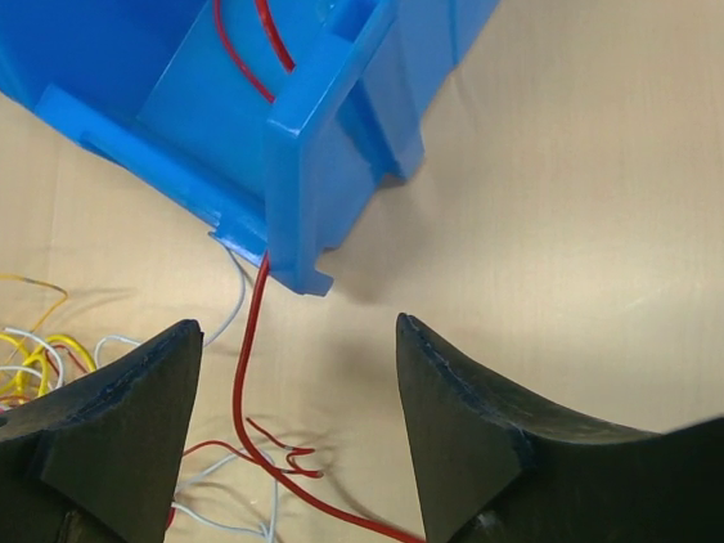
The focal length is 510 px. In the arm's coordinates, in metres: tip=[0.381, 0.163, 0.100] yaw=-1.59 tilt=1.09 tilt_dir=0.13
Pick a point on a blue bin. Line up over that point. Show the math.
Blue bin: at (99, 40)
Where the gripper would land: (353, 339)
Gap right in the picture ≈ -0.095 m
Gap up in the picture ≈ 0.128 m
Picture right, in the arm's axes = (cos(yaw), sin(yaw)) = (cos(-1.59), sin(-1.59)) = (-0.019, -1.000)
Picture up, in the arm's axes = (-sin(yaw), cos(yaw)) = (1.000, -0.019)
Move = gap right · picture right + gap up · picture up = -0.095 · (-0.019, -1.000) + 0.128 · (1.000, -0.019) = (0.130, 0.093) m
Target = tip + move = (0.381, 0.163) + (0.130, 0.093) = (0.511, 0.256) m
Length of the move = √(0.130² + 0.093²) = 0.160 m
Lined up before moving (within 0.02 m)? 0.160 ≥ 0.02, so no
